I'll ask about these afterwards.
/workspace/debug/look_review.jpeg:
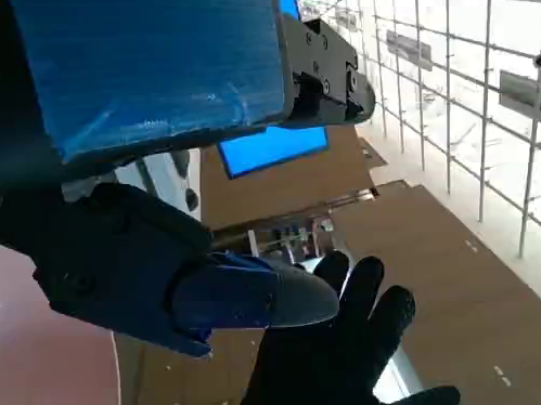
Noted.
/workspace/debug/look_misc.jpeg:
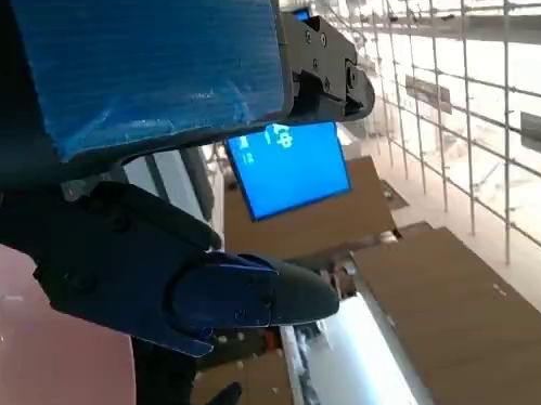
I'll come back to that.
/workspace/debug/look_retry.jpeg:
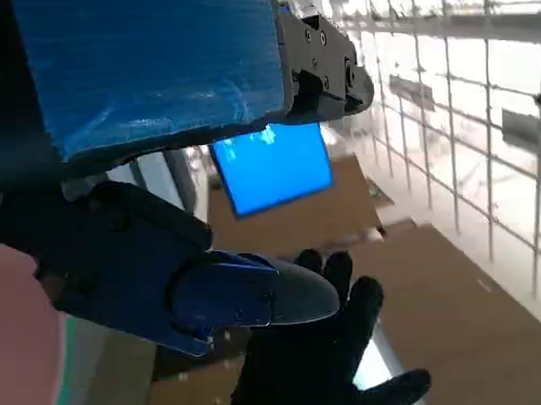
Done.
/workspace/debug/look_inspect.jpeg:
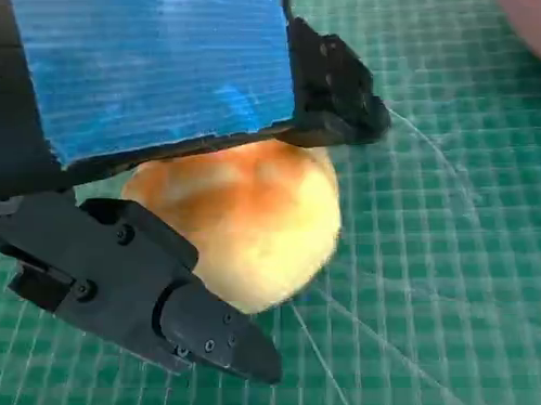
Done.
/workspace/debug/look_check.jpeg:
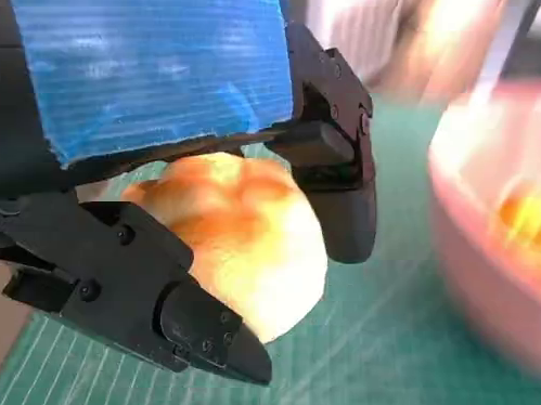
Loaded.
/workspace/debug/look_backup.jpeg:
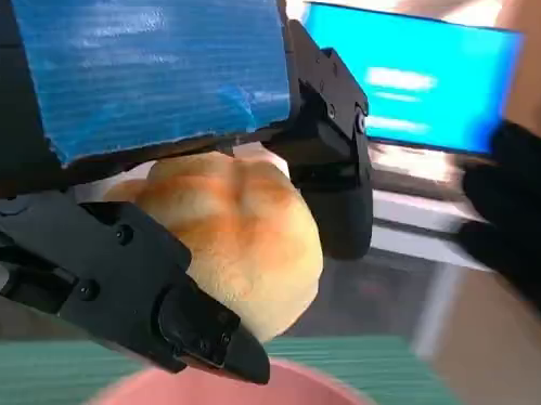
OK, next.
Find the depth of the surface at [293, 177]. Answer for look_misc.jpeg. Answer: 1.32 metres
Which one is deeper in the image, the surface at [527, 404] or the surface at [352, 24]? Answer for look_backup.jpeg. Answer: the surface at [527, 404]
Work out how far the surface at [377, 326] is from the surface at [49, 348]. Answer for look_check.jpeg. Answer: 0.18 metres
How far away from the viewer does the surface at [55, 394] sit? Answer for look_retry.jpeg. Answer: 0.27 metres
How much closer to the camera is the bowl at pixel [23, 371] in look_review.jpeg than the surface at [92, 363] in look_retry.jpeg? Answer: 1.73 metres
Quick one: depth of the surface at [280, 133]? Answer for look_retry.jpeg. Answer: 1.28 metres
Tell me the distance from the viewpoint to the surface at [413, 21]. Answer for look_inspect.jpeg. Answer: 0.22 metres
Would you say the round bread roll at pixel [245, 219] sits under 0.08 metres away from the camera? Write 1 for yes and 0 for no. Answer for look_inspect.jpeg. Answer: 0
